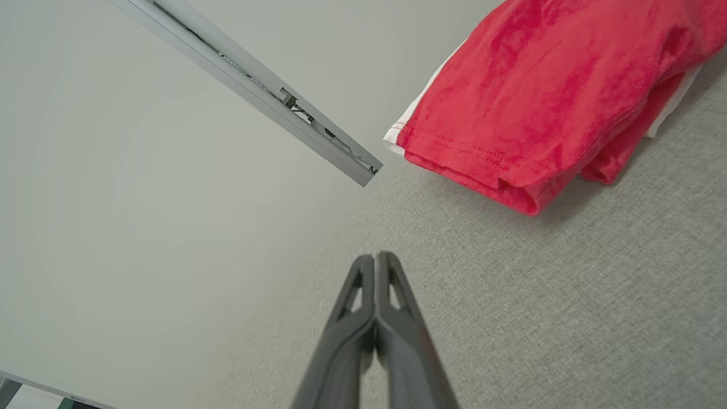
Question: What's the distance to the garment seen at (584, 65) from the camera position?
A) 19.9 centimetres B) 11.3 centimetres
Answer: A

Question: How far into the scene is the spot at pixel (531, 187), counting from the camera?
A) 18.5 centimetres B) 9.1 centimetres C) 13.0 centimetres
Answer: A

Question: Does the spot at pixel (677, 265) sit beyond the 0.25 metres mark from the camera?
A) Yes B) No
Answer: B

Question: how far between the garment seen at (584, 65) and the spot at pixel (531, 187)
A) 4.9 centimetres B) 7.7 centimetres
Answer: B

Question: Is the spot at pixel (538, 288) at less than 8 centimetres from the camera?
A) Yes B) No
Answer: B

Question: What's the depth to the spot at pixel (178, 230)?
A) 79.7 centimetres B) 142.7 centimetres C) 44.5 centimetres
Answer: A

